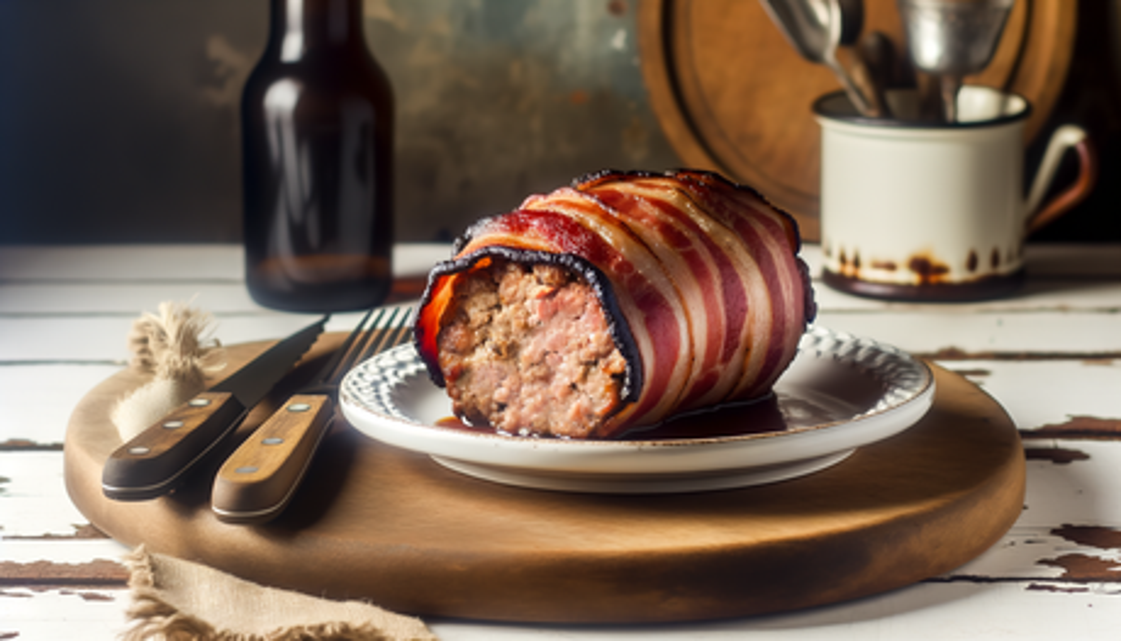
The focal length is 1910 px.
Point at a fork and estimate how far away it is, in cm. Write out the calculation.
Location: (298, 430)
Endpoints: (222, 520), (396, 308)
Size in the image = sqrt((396 - 222)**2 + (520 - 308)**2) = 274 px
Real size ~ 9.8 cm
Depth = focal length * real size / size in the image = 1910 * 9.8 / 274 = 68.3 cm
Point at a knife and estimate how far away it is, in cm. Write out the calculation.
Location: (198, 425)
Endpoints: (106, 495), (327, 318)
Size in the image = sqrt((327 - 106)**2 + (495 - 318)**2) = 283 px
Real size ~ 10.4 cm
Depth = focal length * real size / size in the image = 1910 * 10.4 / 283 = 70.2 cm
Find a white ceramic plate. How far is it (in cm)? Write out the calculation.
Location: (656, 459)
Endpoints: (359, 430), (929, 405)
Size in the image = sqrt((929 - 359)**2 + (430 - 405)**2) = 571 px
Real size ~ 20.7 cm
Depth = focal length * real size / size in the image = 1910 * 20.7 / 571 = 69.2 cm
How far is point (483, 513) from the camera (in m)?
0.676
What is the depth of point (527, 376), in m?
0.713
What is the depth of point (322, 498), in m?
0.693
